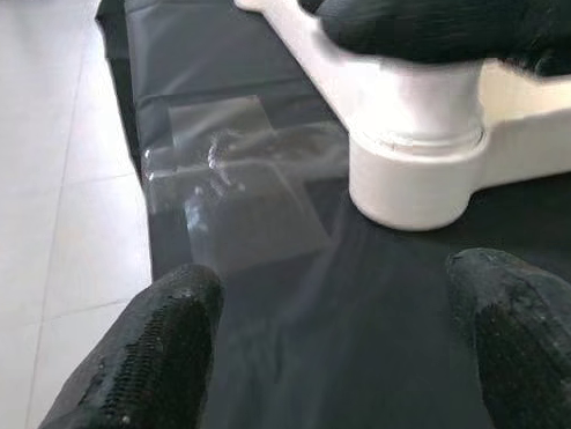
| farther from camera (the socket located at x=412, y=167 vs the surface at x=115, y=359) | The socket located at x=412, y=167. |
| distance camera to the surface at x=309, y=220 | 8.9 inches. |
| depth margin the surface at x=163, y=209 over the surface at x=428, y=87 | 2.6 inches. |
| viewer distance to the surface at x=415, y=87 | 6.9 inches. |
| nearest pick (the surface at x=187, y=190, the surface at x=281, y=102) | The surface at x=187, y=190. |
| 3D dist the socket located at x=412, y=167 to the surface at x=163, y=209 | 4.9 inches. |
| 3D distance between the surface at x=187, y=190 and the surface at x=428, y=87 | 5.3 inches. |
